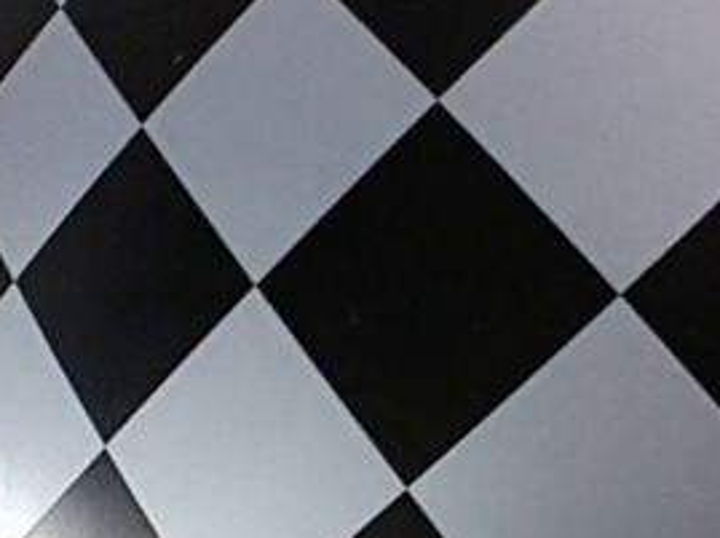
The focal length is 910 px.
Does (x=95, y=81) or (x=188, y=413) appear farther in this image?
(x=95, y=81)

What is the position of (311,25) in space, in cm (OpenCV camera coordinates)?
(-0.7, -3.4, 12.3)

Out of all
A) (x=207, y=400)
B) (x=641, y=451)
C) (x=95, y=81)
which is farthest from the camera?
(x=95, y=81)

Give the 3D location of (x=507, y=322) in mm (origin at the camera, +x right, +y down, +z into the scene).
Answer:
(17, 6, 103)

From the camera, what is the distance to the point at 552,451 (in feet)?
0.322

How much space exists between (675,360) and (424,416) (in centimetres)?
3.0

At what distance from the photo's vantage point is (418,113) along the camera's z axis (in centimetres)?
11.3

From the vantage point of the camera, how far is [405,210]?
4.38 inches

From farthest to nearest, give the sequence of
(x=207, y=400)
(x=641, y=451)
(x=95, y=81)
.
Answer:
(x=95, y=81) → (x=207, y=400) → (x=641, y=451)

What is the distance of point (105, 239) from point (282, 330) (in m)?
0.034

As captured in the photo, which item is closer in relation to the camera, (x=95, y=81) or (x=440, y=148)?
(x=440, y=148)

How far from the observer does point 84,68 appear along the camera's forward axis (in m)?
0.141

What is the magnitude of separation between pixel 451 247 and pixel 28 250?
0.070 meters

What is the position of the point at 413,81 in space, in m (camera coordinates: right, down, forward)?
(0.007, -0.024, 0.115)

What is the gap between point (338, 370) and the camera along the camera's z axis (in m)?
0.111

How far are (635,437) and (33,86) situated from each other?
0.362 ft

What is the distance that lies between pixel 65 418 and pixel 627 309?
0.081 m

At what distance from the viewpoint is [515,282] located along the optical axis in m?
0.104

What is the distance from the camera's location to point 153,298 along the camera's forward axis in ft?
0.411

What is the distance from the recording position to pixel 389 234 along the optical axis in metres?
0.112

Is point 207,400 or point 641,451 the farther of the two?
point 207,400

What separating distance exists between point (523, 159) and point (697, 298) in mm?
26

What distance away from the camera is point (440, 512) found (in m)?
0.102
